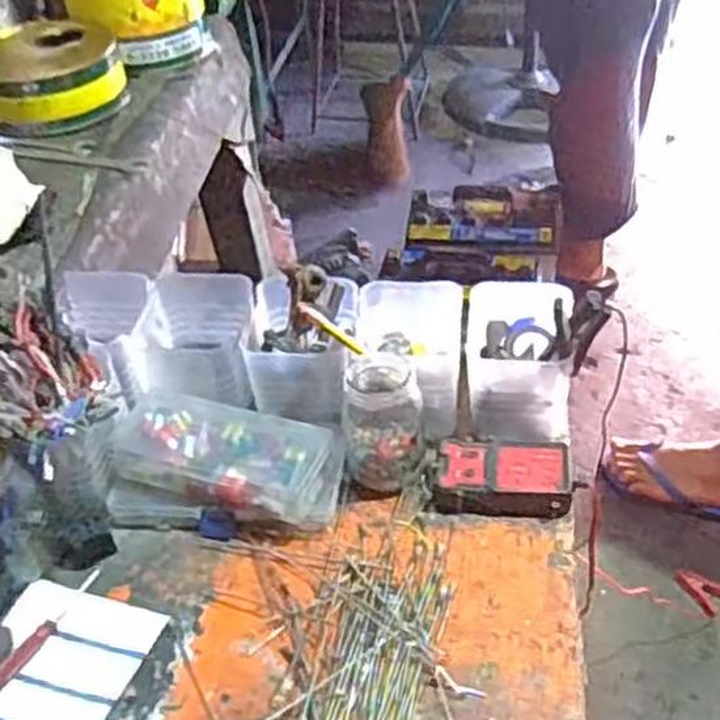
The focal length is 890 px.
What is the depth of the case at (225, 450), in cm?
69.6
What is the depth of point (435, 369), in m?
0.723
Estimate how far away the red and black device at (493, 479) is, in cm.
70.9
